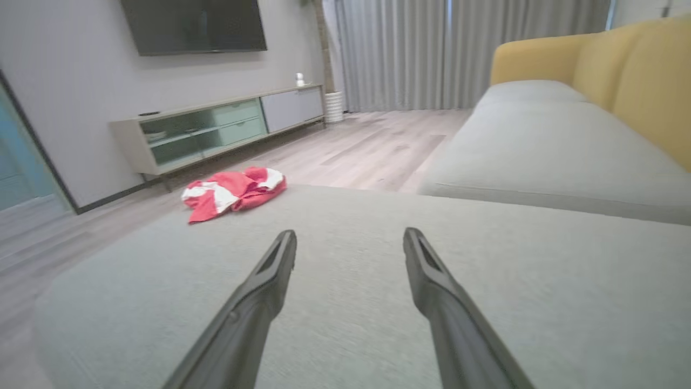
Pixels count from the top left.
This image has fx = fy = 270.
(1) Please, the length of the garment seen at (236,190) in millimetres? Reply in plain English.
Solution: Probably 221mm.
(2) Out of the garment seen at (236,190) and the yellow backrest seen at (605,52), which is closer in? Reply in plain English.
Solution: The garment is closest.
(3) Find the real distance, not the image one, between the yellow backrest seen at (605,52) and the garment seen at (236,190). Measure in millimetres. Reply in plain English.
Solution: Estimated: 1901mm.
